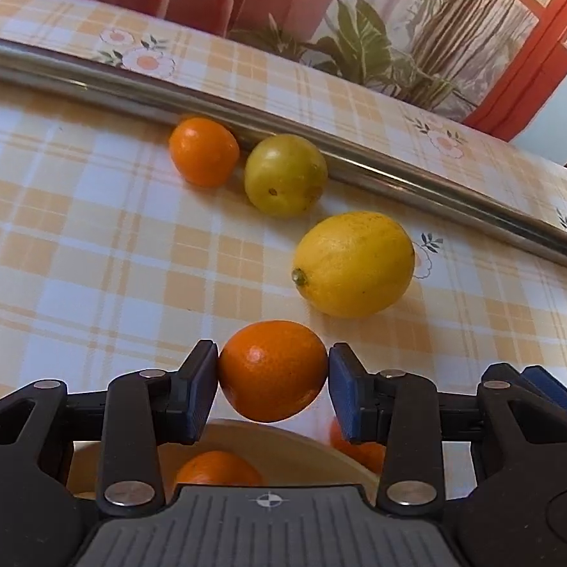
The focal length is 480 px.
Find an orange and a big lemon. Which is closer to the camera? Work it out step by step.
Orange: at (273, 367), depth ≈ 13.0 cm
Big lemon: at (355, 260), depth ≈ 21.9 cm
Depths: 13.0 < 21.9
Closer: orange
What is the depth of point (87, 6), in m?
0.351
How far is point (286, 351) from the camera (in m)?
0.133
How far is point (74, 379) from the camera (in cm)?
18.2
